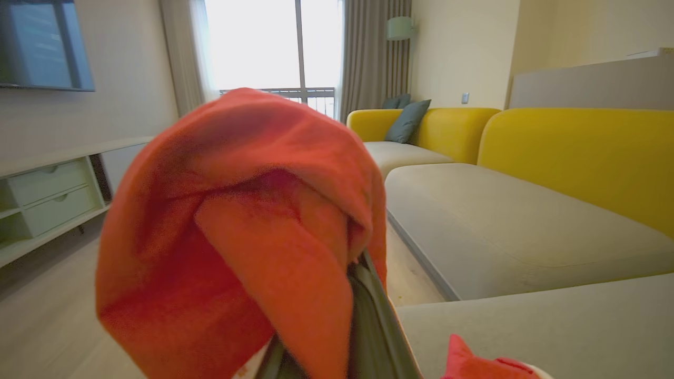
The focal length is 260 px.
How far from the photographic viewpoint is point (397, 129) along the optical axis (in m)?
2.642

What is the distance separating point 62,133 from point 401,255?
7.629 ft

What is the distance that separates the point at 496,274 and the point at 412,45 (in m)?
3.696

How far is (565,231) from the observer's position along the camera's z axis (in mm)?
712

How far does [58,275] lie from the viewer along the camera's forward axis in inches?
46.90

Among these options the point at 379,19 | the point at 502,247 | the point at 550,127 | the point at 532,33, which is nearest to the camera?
the point at 502,247

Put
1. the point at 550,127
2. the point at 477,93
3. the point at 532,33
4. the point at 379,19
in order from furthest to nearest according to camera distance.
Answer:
the point at 379,19 → the point at 477,93 → the point at 532,33 → the point at 550,127

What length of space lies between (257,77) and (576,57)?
3.691 meters

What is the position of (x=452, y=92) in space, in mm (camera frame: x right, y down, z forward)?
(1179, -990, 2647)

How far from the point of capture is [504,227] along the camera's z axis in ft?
2.536

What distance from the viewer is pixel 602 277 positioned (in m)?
0.584

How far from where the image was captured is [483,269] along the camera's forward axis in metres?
0.714

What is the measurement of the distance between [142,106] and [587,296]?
341.7cm

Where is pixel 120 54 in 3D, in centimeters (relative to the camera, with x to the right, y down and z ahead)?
(-199.2, -124.7, 232.6)

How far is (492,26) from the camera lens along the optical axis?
2.085 metres

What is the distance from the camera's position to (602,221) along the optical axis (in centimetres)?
74.2

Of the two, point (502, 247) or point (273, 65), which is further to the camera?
point (273, 65)

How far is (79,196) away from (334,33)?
370.1 cm

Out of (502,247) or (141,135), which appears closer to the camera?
(502,247)

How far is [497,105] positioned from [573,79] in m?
0.609

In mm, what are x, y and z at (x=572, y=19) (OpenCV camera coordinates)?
(1706, -1235, 1797)

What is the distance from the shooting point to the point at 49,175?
124.4cm

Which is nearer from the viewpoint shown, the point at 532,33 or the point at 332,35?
the point at 532,33
